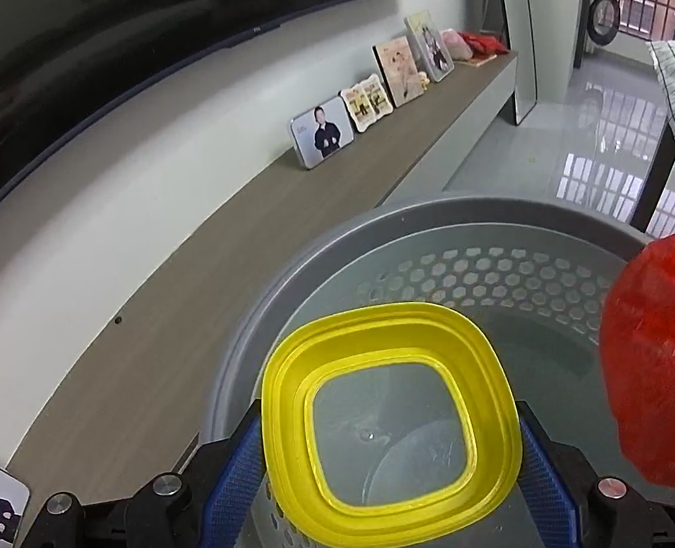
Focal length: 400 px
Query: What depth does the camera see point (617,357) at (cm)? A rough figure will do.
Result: 11
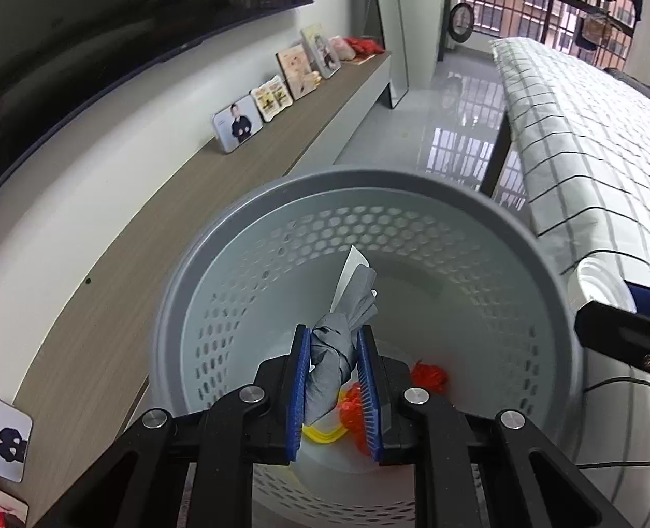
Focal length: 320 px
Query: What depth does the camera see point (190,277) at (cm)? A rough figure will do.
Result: 19
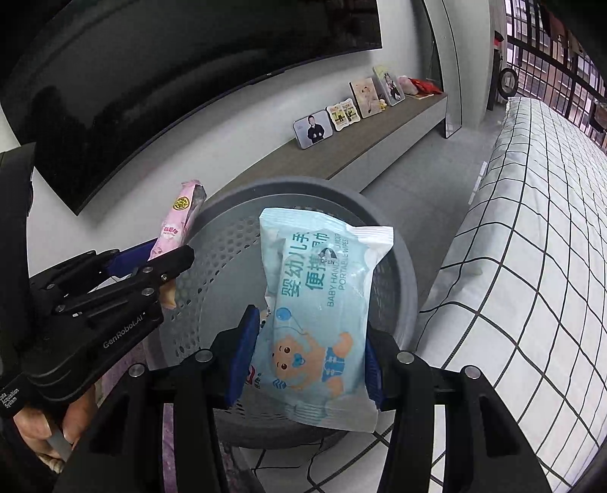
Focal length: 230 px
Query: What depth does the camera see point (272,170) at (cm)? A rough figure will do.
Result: 81
